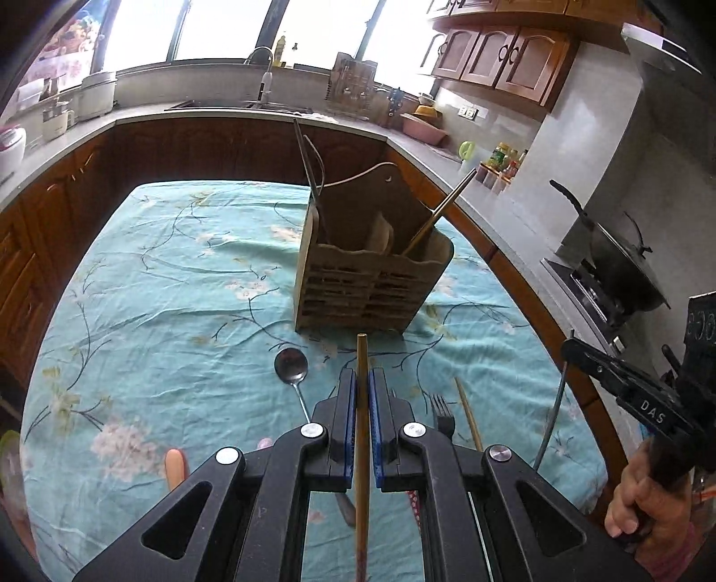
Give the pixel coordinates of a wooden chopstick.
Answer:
(361, 358)

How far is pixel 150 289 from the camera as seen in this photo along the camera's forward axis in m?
0.304

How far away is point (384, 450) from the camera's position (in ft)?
0.245

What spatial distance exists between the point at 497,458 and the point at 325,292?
0.886 feet

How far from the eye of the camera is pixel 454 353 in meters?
0.407

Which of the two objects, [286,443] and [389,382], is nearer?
[286,443]

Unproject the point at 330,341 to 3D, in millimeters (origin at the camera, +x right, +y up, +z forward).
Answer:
(-40, -45, 350)

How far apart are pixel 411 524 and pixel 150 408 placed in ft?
0.969

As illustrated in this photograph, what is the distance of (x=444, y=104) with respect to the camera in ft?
5.407

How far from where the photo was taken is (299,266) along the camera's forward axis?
0.334 meters

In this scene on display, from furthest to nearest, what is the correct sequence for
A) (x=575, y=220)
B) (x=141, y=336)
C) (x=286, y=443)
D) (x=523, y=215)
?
(x=523, y=215) > (x=575, y=220) > (x=141, y=336) > (x=286, y=443)

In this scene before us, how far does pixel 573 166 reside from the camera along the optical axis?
0.701 m

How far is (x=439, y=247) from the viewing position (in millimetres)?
323

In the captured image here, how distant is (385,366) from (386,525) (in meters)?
0.199

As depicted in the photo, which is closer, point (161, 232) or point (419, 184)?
point (161, 232)

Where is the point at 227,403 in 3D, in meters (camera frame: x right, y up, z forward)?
(-0.139, -0.101, 0.252)

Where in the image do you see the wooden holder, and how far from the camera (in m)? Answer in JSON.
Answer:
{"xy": [372, 287], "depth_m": 0.321}

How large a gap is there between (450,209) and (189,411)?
37.37 inches

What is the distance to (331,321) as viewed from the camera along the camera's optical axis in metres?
0.355
